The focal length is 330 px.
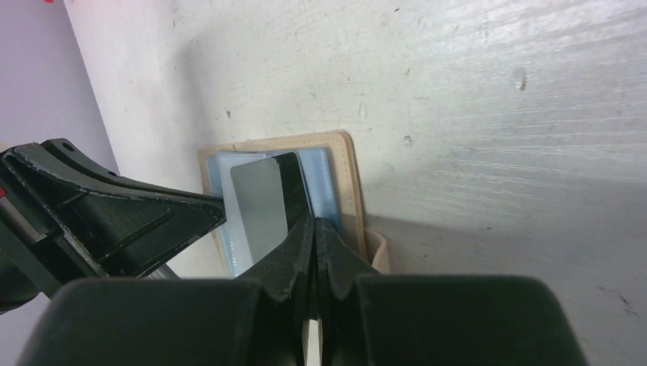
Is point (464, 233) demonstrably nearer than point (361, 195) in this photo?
Yes

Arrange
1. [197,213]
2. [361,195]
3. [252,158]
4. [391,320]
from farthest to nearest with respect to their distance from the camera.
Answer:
[197,213] → [252,158] → [361,195] → [391,320]

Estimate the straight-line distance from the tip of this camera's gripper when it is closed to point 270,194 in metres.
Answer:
0.041

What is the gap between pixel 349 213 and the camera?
14.1cm

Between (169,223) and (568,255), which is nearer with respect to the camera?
(568,255)

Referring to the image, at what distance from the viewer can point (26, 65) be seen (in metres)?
0.567

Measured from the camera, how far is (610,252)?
77mm

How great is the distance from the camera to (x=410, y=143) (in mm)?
111

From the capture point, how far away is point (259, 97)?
0.571 ft

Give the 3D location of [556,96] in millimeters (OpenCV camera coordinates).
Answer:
(55, -20, 76)

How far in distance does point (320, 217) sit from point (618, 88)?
102 mm

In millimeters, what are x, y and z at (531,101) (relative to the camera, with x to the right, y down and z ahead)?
(52, -20, 80)

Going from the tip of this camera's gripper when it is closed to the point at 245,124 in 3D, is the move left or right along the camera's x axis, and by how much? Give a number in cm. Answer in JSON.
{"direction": "left", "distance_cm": 4.1}

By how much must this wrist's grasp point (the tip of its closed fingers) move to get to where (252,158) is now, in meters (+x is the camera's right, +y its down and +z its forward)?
(-0.037, -0.032, 0.043)

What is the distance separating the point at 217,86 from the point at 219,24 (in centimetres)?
3.8

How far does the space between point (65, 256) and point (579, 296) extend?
0.241 metres

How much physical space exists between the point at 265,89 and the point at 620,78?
0.450 feet

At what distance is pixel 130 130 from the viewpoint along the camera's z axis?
1.478 ft

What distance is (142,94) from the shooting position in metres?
0.348

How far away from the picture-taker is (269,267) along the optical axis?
0.282 ft

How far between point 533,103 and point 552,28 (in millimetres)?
17

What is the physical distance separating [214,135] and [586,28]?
0.211 metres

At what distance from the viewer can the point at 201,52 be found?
0.212 m

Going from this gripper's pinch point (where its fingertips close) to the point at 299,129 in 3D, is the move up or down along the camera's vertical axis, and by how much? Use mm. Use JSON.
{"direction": "up", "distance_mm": 43}

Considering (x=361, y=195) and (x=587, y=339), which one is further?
(x=361, y=195)

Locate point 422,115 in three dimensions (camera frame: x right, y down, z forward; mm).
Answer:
(32, -21, 104)

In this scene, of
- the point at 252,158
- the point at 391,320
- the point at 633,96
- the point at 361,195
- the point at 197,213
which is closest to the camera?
the point at 391,320
